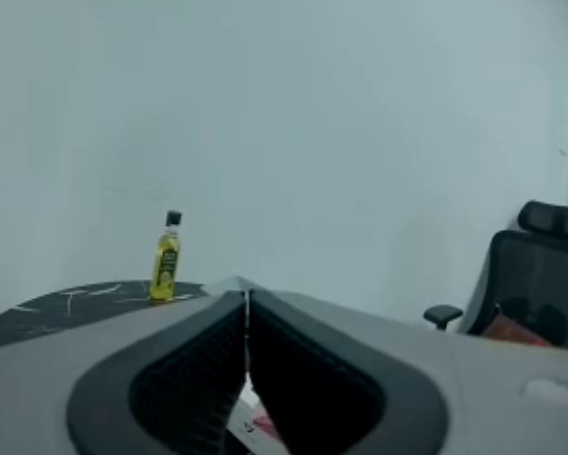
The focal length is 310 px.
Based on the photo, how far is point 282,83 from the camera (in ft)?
3.19

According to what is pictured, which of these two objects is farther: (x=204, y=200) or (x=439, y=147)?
(x=439, y=147)

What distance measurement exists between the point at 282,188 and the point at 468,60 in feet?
3.26

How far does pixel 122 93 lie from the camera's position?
2.840ft

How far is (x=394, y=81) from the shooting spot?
1.06 metres

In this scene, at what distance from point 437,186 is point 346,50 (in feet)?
2.14

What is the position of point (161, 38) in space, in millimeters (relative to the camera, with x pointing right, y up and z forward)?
(-407, 613, 846)

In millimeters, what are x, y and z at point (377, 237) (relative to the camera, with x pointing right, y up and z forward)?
(354, -46, 1192)

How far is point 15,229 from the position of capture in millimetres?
776

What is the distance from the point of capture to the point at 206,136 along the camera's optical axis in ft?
3.16

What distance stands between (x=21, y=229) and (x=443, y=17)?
1.80 meters

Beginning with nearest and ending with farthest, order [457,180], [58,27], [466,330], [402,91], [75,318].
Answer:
[75,318], [58,27], [402,91], [457,180], [466,330]

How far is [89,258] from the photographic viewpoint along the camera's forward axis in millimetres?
971

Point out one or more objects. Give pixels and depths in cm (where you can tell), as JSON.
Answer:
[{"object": "black office chair", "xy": [550, 276]}, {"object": "bottle", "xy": [165, 260], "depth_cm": 70.6}]

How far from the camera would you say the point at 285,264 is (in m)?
1.13

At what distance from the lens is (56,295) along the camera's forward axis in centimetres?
58.2

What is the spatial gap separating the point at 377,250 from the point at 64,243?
1129 millimetres

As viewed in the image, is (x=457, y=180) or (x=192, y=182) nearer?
(x=192, y=182)
